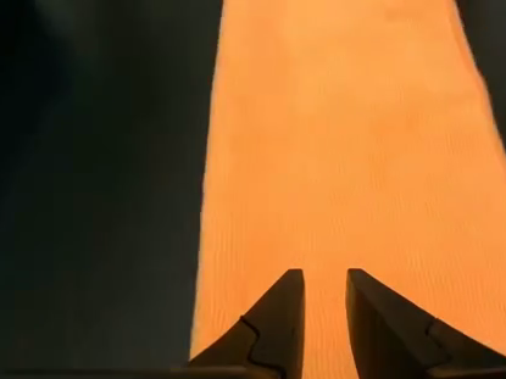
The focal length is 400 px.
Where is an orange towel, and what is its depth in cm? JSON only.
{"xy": [359, 180], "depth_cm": 19.1}
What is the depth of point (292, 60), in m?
0.228
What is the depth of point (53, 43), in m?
0.230
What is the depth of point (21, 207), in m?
0.179
